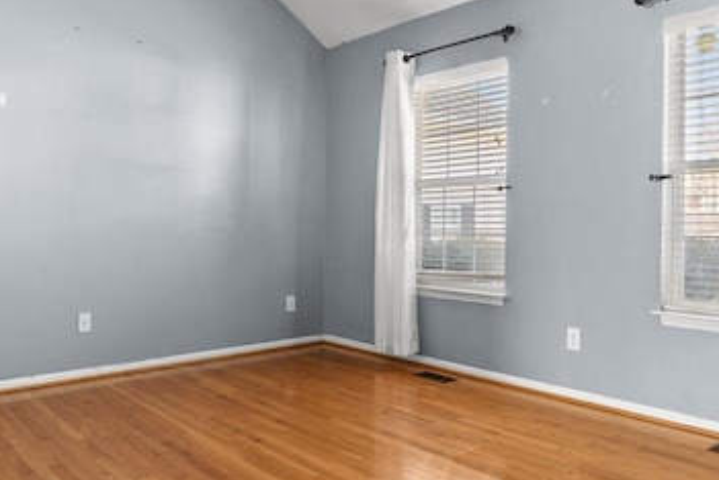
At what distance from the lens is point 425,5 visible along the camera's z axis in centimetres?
459

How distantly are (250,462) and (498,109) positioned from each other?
108 inches

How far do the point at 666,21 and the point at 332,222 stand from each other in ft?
9.93

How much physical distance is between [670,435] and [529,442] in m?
0.73

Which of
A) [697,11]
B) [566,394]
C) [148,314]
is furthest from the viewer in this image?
[148,314]

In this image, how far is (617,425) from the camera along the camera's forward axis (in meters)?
3.38

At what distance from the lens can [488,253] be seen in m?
4.35

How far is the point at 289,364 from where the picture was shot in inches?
188

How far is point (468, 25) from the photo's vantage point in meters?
4.38

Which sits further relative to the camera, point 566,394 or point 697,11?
point 566,394

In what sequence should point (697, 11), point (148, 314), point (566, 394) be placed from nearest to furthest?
point (697, 11)
point (566, 394)
point (148, 314)

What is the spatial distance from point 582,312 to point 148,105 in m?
3.24

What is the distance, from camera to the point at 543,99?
3.92 meters

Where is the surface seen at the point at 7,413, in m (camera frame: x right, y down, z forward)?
(-1.95, 0.96, 3.47)

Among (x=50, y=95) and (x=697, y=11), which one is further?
(x=50, y=95)

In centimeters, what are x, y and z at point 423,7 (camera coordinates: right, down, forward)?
(47, -172, 462)

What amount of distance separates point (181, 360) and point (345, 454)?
2144 millimetres

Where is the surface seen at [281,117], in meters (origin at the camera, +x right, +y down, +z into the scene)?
(-0.66, -1.03, 5.27)

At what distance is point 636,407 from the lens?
3525mm

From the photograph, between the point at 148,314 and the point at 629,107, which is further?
the point at 148,314

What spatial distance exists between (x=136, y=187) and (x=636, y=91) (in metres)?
3.28

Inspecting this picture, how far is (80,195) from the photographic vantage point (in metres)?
4.18

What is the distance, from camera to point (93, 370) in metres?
4.26
